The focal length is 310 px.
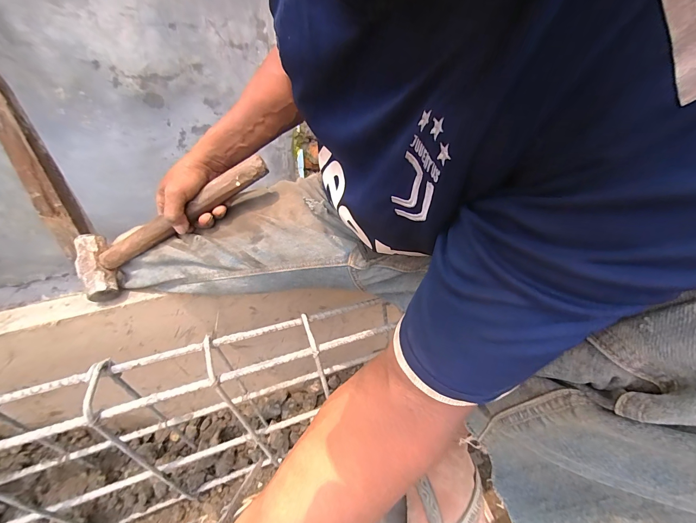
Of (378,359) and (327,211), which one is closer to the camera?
(378,359)

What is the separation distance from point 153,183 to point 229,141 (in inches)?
38.16

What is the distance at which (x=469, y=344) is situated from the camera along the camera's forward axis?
162 mm

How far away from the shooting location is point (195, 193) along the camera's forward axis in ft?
1.40

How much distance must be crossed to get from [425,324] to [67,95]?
1257mm

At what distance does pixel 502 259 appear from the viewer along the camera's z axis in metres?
0.14

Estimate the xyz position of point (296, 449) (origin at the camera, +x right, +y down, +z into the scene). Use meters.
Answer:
(-0.037, 0.135, 0.225)

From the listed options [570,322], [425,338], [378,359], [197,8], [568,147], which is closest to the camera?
[568,147]

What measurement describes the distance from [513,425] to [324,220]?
1.032 feet

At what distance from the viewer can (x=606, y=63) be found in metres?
0.09

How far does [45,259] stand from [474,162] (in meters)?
1.60

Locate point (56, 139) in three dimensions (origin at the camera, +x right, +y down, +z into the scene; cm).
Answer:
(-86.3, -35.9, 92.5)

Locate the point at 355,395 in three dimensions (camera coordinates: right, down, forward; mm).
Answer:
(6, 103, 242)

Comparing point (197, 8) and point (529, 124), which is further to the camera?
point (197, 8)

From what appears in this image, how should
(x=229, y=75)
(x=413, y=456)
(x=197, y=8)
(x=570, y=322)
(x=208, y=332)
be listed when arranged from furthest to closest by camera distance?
1. (x=229, y=75)
2. (x=197, y=8)
3. (x=208, y=332)
4. (x=413, y=456)
5. (x=570, y=322)

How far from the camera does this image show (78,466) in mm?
537

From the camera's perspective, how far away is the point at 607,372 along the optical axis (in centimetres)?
14.0

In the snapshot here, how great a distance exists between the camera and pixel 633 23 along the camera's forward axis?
8.9 cm

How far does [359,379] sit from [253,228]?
0.28m

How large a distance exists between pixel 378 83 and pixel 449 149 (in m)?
0.07

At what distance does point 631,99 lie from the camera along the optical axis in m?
0.09

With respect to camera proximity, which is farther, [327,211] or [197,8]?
[197,8]

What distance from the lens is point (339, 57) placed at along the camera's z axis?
0.20 m
